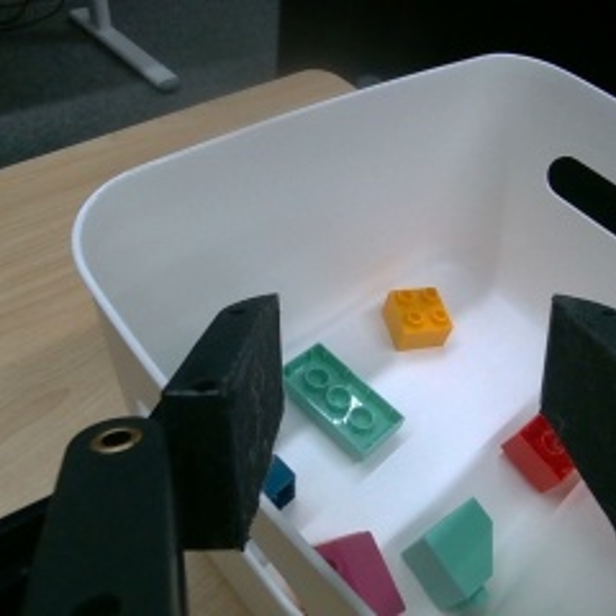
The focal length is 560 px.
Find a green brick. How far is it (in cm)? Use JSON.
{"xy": [340, 401], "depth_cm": 29.1}
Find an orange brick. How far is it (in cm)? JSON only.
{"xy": [419, 314], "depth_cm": 32.5}
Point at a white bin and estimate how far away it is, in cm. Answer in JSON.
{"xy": [329, 193], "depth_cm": 26.1}
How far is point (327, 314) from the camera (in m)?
0.328
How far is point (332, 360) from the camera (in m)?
0.302
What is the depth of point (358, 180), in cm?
27.0
